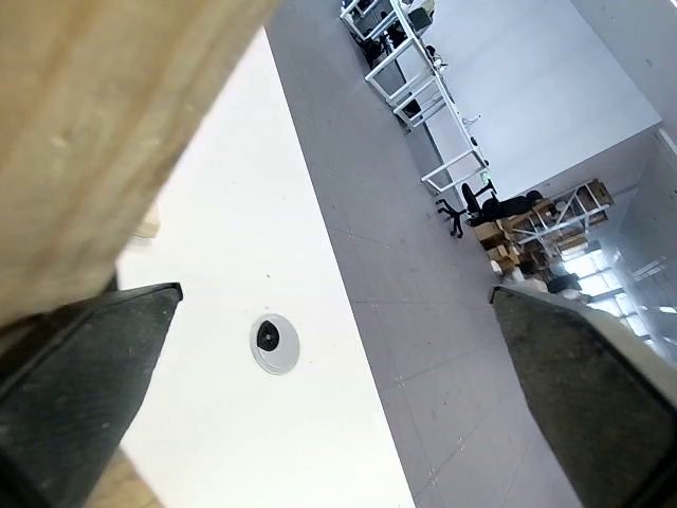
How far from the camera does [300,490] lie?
22.8cm

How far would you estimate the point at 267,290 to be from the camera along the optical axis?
0.277 m

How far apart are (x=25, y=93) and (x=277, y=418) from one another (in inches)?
9.43

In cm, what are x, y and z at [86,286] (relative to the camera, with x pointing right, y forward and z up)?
(-6.1, 7.8, -0.3)

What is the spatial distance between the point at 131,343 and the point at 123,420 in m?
0.018

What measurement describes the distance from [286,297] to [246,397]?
9.3 cm

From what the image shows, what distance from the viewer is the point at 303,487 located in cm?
22.9

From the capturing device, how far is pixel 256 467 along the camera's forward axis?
21.2 centimetres

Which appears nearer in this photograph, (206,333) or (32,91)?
(32,91)

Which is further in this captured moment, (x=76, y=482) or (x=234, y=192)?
(x=234, y=192)

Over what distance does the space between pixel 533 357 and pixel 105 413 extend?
9.5cm

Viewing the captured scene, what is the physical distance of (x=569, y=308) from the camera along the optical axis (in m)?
0.066

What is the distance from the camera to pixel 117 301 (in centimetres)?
6.5

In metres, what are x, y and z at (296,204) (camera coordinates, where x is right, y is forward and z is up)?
(-0.046, 0.361, 0.077)

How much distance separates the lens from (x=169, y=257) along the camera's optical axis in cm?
22.3

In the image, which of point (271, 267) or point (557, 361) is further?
point (271, 267)

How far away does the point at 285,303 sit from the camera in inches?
11.27
